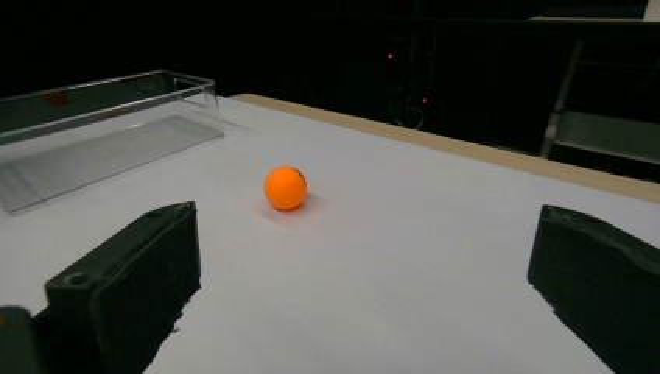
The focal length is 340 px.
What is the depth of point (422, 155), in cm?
41.4
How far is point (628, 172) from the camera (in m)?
1.573
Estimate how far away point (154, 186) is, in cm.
37.2
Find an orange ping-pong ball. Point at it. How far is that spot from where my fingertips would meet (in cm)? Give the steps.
Where the fingertips would meet: at (356, 206), depth ≈ 11.2 cm
Orange ping-pong ball: at (285, 183), depth ≈ 30.1 cm
Ahead = object depth − fingertip depth = 30.1 − 11.2 = 18.9 cm
Right of the fingertips ≈ -4.8 cm
Down from the fingertips ≈ -1.0 cm
Distance = √(ahead² + right² + down²) = √(18.9² + (-4.8)² + (-1.0)²) = 19.5 cm
